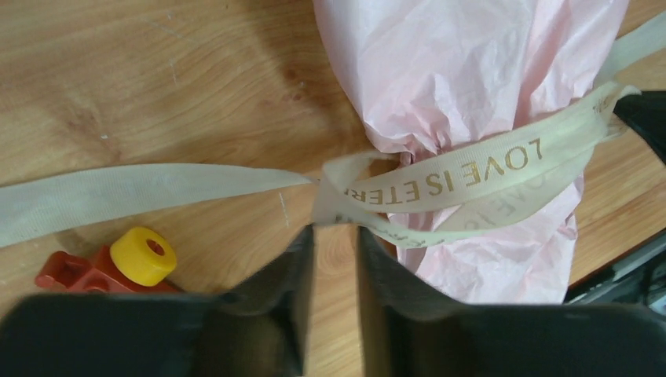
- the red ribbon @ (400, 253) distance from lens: no red ribbon visible
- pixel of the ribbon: (470, 177)
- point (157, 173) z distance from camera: 16 centimetres
